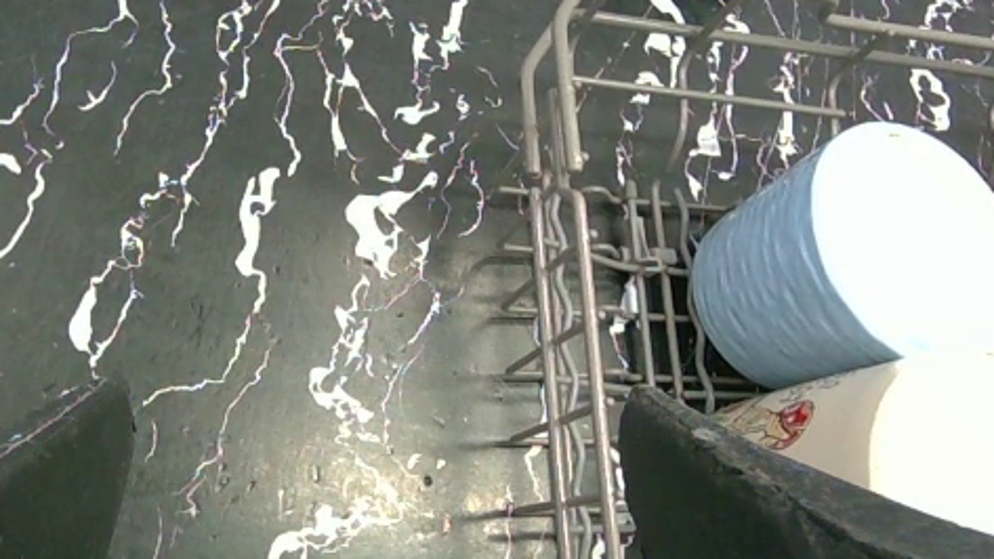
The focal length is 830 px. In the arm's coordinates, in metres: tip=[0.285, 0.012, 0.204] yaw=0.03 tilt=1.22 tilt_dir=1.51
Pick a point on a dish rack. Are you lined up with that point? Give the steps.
Dish rack: pixel (730, 61)
Spot straight below the gripper: (266, 502)
Offset right in the image: about 0.239 m
Offset up in the image: about 0.238 m
Image right, in the arm's axes = (cos(yaw), sin(yaw)) = (cos(0.03), sin(0.03)) = (1.000, 0.030)
Image up, in the arm's axes = (-sin(yaw), cos(yaw)) = (-0.030, 1.000)
Move = offset right * image right + offset up * image up = 0.239 * (1.000, 0.030) + 0.238 * (-0.030, 1.000) = (0.232, 0.245) m
Target = tip + move = (0.285, 0.012) + (0.232, 0.245) = (0.517, 0.257) m
Distance to move = sqrt(0.232^2 + 0.245^2) = 0.337 m
Lined up (within 0.02 m)? 0.337 >= 0.02, so no
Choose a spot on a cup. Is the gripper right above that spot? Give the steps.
Cup: pixel (875, 255)
Spot straight below the gripper: (266, 502)
Offset right in the image: about 0.209 m
Offset up in the image: about 0.084 m
Image right, in the arm's axes = (cos(yaw), sin(yaw)) = (cos(0.03), sin(0.03)) = (1.000, 0.030)
Image up, in the arm's axes = (-sin(yaw), cos(yaw)) = (-0.030, 1.000)
Move = offset right * image right + offset up * image up = 0.209 * (1.000, 0.030) + 0.084 * (-0.030, 1.000) = (0.206, 0.090) m
Target = tip + move = (0.285, 0.012) + (0.206, 0.090) = (0.491, 0.102) m
Distance to move = sqrt(0.206^2 + 0.090^2) = 0.225 m
Lined up (within 0.02 m)? 0.225 >= 0.02, so no
